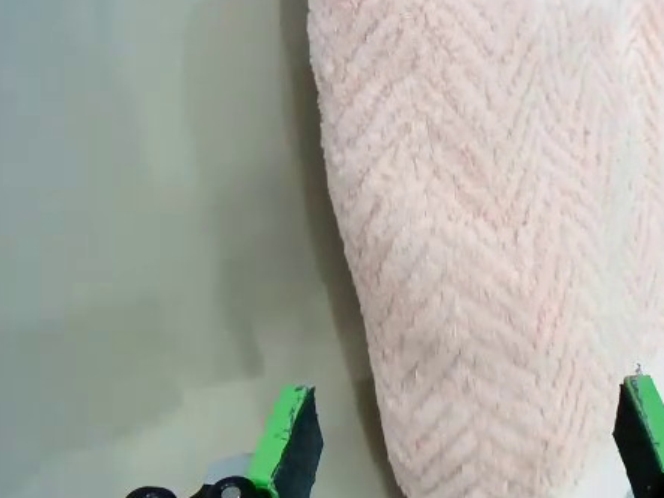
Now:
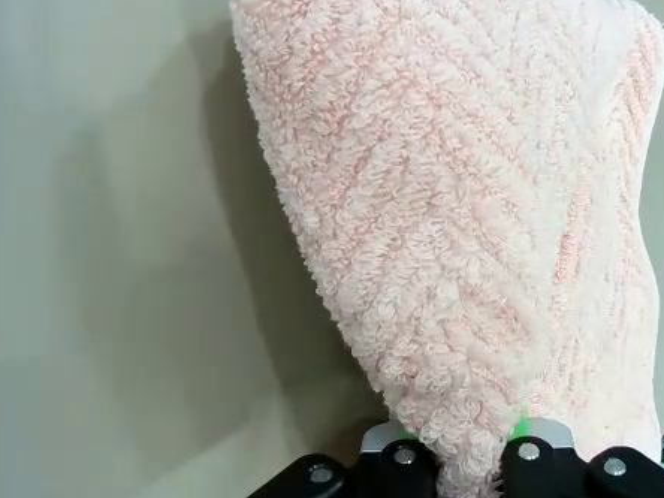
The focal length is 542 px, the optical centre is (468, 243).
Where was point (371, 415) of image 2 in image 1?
hidden
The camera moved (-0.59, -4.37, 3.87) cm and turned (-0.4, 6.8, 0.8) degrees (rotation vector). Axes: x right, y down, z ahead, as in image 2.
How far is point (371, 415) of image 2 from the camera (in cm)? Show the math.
In image 1: hidden, so can't triangulate
Depth ≈ 18.0 cm
